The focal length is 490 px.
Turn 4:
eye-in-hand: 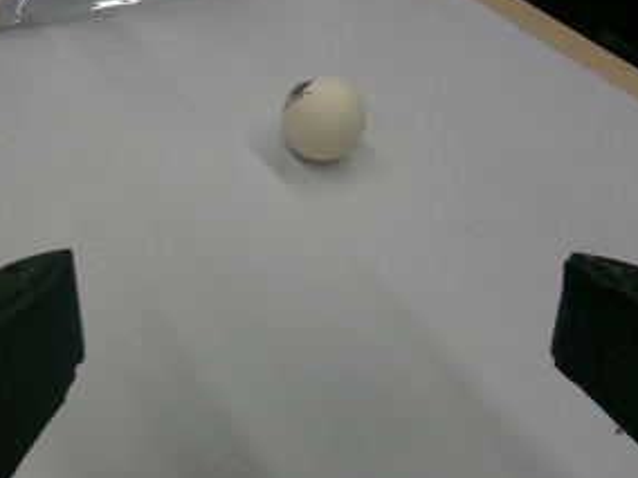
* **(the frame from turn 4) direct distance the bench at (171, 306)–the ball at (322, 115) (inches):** 4
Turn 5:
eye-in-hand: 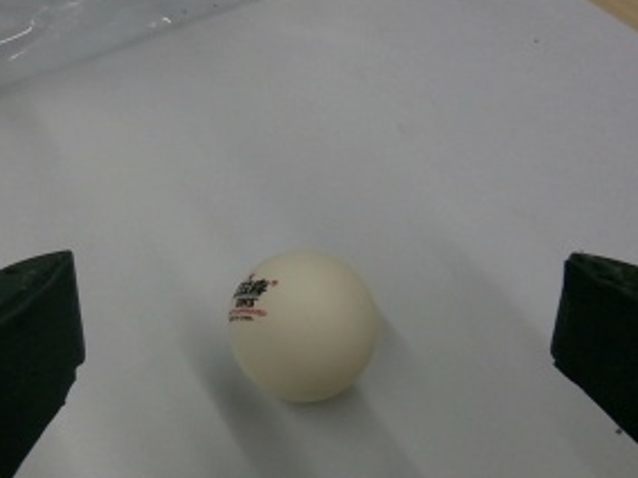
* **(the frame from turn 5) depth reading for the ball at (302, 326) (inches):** 4
